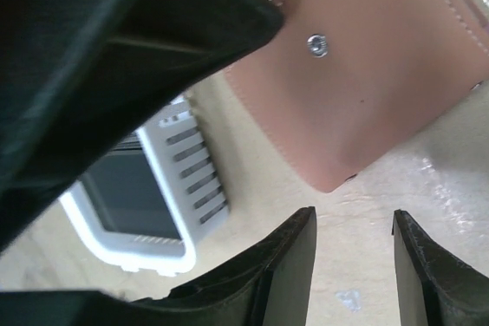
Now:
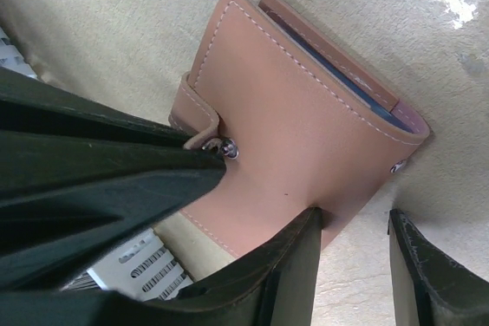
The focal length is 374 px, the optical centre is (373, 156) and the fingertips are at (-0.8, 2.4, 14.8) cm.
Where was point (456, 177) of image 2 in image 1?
out of view
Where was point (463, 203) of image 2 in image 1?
out of view
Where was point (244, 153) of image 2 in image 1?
[332, 52]
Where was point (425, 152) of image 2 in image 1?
out of view
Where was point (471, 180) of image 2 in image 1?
out of view
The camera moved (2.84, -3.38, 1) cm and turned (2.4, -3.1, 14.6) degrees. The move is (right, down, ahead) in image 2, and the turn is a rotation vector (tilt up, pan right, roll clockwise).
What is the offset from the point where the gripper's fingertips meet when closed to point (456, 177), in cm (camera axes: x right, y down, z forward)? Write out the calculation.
In image 1: out of view, so can't triangulate
Estimated depth: about 13.5 cm
Right of the camera = (x - centre x) * depth / focal length = (456 - 373) * 13.5 / 374 = 3.0 cm
Down from the camera = (y - centre y) * depth / focal length = (177 - 156) * 13.5 / 374 = 0.8 cm
From the fingertips = (right, down, depth) - fingertips = (3.0, 0.8, 13.5) - (-0.8, 2.4, 14.8) = (3.8, -1.6, -1.3) cm
Between the fingers? no
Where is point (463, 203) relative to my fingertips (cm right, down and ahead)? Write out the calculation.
In image 1: out of view, so can't triangulate
Estimated depth: about 13.8 cm
Right of the camera = (x - centre x) * depth / focal length = (463 - 373) * 13.8 / 374 = 3.3 cm
Down from the camera = (y - centre y) * depth / focal length = (203 - 156) * 13.8 / 374 = 1.7 cm
From the fingertips = (right, down, depth) - fingertips = (3.3, 1.7, 13.8) - (-0.8, 2.4, 14.8) = (4.1, -0.7, -1.0) cm
Between the fingers? maybe
